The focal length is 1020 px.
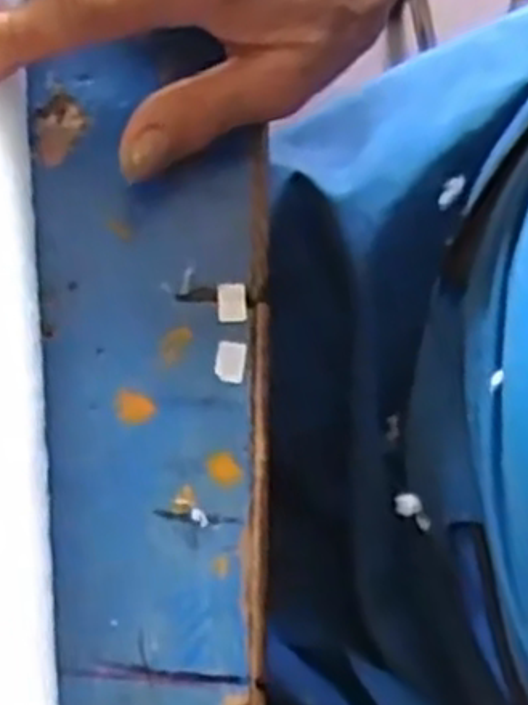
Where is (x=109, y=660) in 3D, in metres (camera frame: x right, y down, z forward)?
(-0.043, 0.086, 0.274)

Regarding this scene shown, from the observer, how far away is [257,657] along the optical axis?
0.280 m

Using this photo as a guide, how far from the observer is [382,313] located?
1.244ft

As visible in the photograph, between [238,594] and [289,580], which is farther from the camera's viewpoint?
[289,580]

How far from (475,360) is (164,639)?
5.21 inches

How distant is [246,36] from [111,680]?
189mm

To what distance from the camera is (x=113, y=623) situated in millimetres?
278

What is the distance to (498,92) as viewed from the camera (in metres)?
0.395

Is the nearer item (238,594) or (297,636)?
(238,594)

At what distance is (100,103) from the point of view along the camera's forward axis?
330 mm

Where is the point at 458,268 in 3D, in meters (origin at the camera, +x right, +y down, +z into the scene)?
(0.065, -0.027, 0.361)

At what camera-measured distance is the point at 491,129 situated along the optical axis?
0.385 meters

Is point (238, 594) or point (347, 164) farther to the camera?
point (347, 164)

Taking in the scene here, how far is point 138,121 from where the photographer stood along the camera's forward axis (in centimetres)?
30.7

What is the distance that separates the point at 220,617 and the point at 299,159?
0.188 metres

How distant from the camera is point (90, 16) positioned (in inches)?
11.66

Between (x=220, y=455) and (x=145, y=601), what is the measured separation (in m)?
0.048

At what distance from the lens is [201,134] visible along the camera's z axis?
12.28 inches

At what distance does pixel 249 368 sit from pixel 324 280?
0.088 m

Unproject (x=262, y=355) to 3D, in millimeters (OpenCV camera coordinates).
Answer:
(-1, 1, 310)

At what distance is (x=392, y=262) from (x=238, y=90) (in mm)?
96
